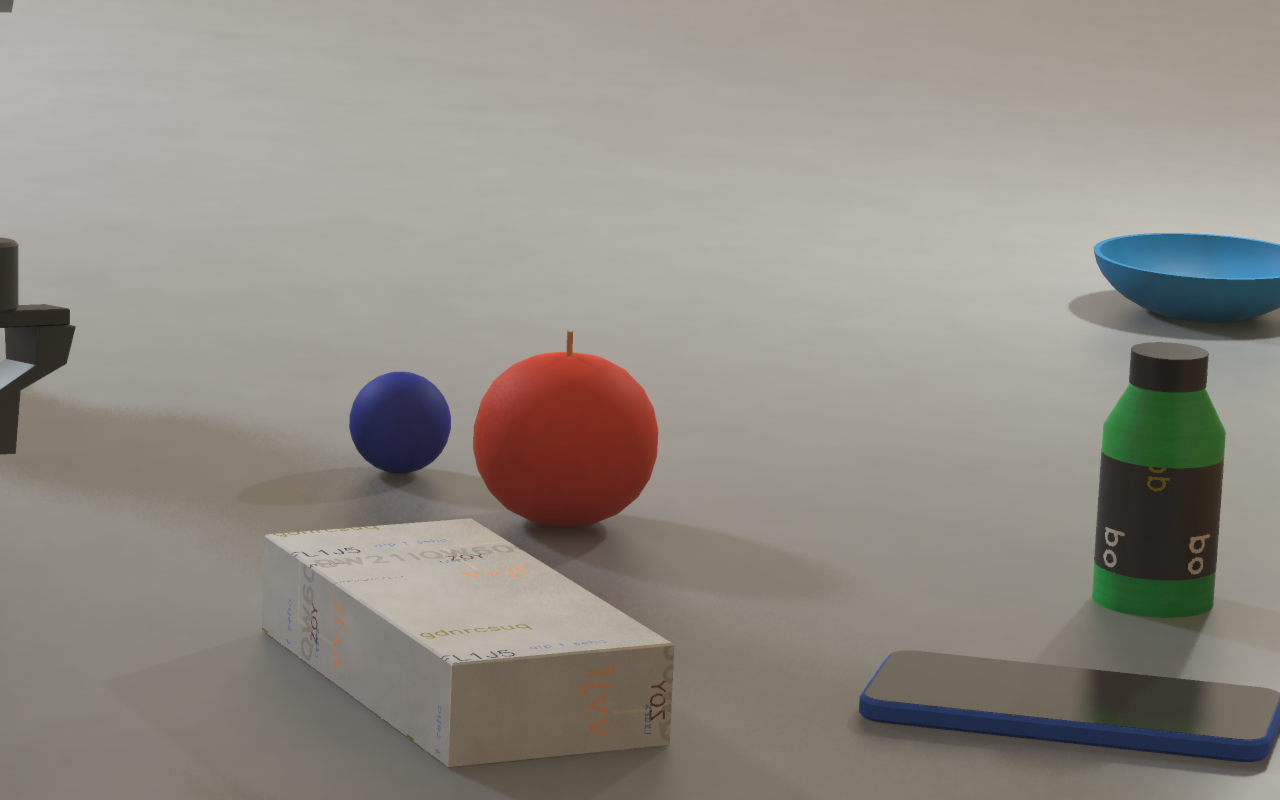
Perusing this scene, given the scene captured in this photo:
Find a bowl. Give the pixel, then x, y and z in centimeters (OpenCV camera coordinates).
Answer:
(1194, 274), at (28.0, -6.3, 251.5)

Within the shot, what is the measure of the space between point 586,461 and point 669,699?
0.876ft

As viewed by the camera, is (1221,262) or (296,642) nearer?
(296,642)

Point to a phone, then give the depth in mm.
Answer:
(1073, 705), 1777 mm

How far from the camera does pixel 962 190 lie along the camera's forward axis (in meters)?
2.76

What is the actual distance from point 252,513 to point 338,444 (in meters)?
0.12

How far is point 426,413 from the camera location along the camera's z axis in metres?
2.07

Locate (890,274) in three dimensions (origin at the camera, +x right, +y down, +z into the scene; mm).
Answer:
(127, -64, 2533)

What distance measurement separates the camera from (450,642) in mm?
1716

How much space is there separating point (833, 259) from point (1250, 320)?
22.9 centimetres

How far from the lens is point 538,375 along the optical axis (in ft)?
6.55

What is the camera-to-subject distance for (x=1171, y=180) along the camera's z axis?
2.82m

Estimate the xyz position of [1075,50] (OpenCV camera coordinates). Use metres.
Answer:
(0.285, -0.228, 3.252)

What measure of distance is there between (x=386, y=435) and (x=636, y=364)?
0.26m

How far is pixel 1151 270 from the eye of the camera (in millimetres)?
2511

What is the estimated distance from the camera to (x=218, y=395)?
2.21 meters

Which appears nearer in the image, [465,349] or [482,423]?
[482,423]

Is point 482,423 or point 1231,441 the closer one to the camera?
point 482,423

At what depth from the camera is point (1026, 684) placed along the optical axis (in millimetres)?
1800
